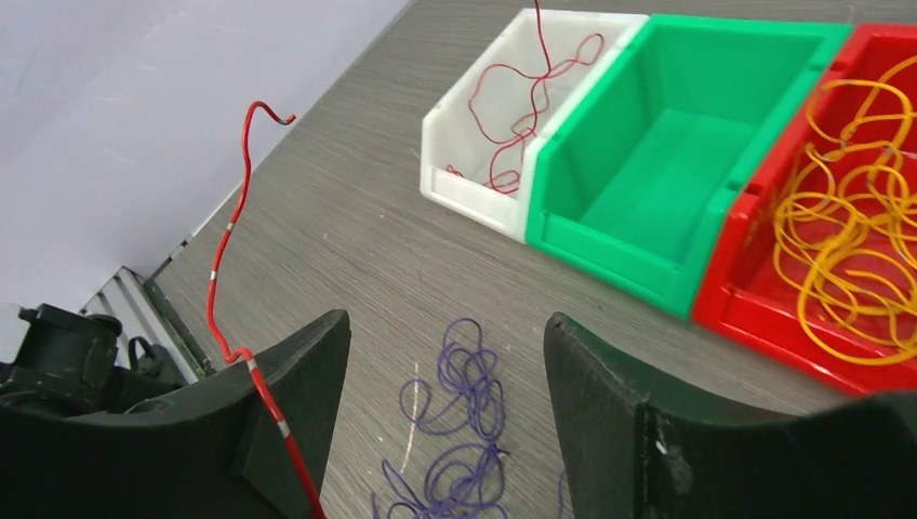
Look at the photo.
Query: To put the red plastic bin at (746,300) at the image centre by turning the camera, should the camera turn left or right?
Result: Right.
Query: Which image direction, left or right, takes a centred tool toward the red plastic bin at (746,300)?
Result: Right.
